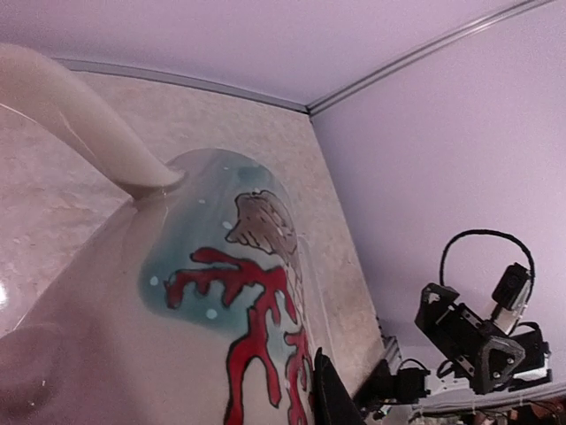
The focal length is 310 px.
What is the depth value of pixel (467,235)? -> 70.5 cm
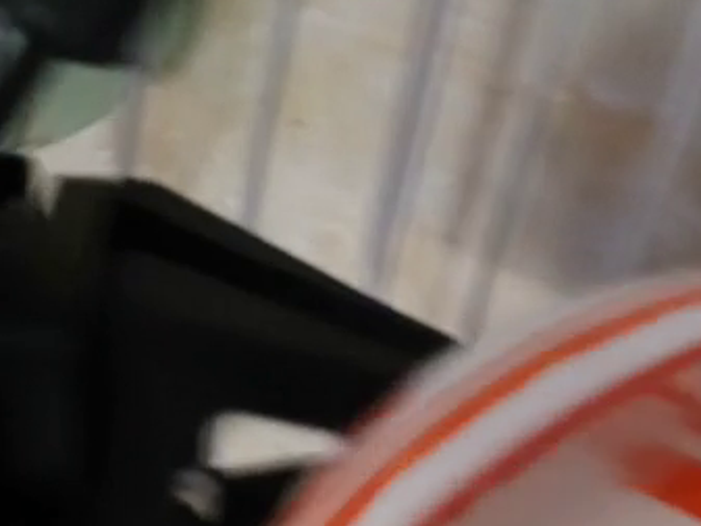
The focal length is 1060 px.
What is the depth value of pixel (342,208)? -> 29.0 cm
